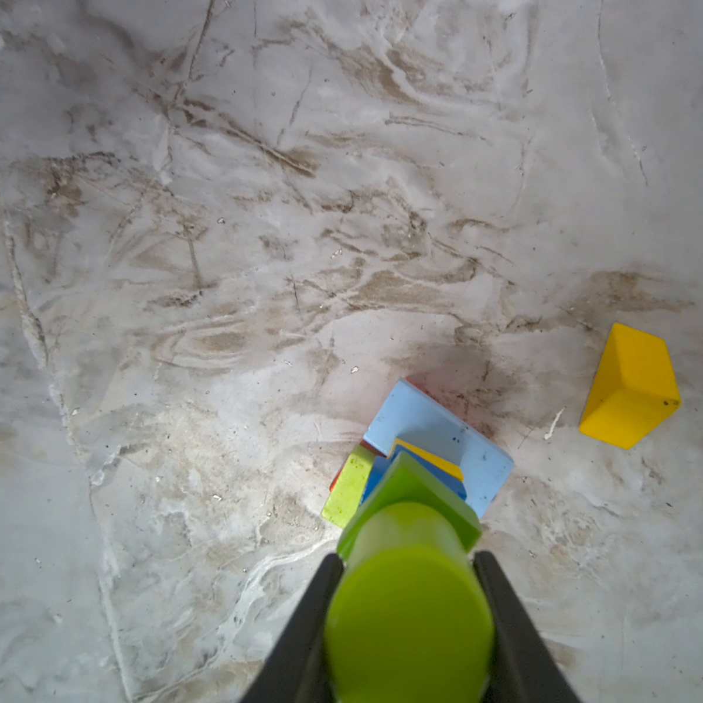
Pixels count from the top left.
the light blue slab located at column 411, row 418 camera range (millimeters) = 168
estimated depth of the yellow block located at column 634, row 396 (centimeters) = 18.5
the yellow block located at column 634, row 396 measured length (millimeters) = 57
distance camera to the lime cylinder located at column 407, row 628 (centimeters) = 6.8
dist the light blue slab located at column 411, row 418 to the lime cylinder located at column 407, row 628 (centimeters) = 10.2
